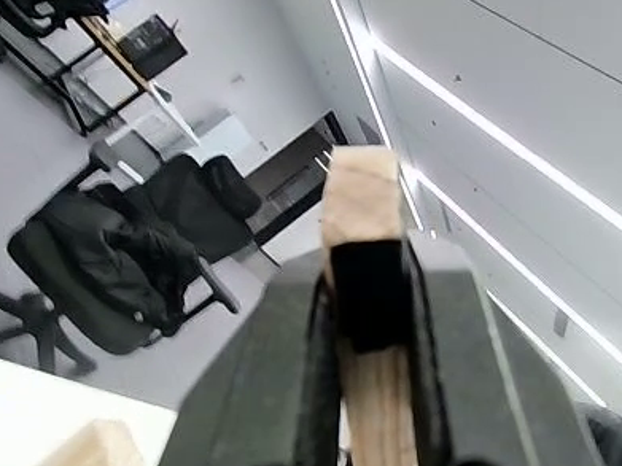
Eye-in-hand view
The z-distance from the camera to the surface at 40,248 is 133 centimeters.
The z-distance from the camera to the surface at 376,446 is 9 centimeters.
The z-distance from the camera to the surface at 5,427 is 48 centimeters.
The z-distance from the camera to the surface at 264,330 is 7 centimeters.
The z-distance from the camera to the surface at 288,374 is 6 centimeters.
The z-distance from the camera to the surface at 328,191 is 9 centimeters.
